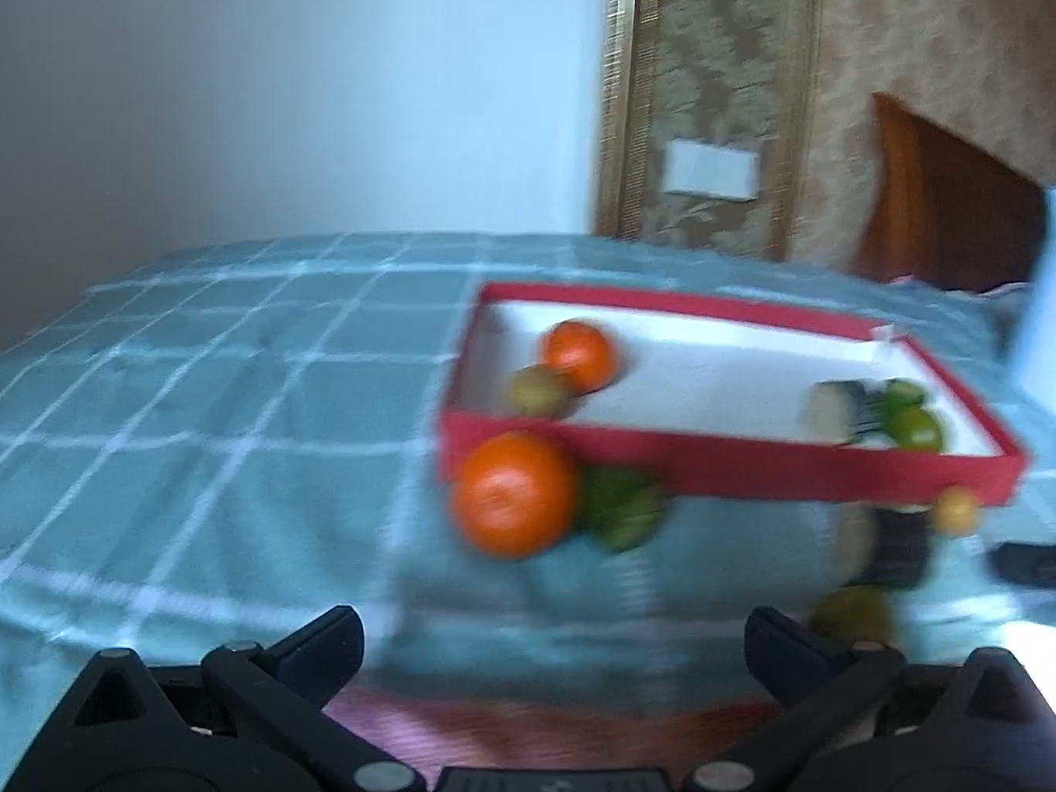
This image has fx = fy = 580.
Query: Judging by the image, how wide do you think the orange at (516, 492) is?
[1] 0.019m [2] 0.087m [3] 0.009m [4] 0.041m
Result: [4]
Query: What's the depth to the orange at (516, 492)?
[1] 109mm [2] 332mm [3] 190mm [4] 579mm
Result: [3]
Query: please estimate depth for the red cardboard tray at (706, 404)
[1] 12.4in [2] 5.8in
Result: [1]
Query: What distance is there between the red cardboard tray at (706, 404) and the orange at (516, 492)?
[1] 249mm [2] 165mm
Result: [2]
